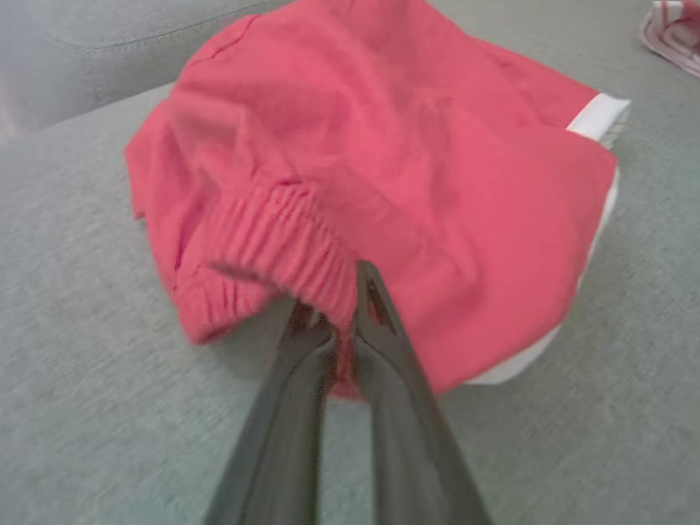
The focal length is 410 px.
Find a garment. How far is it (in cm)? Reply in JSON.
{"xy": [355, 137], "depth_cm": 15.4}
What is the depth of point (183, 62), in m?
0.41
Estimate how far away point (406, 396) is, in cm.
6.7
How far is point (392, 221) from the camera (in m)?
0.12
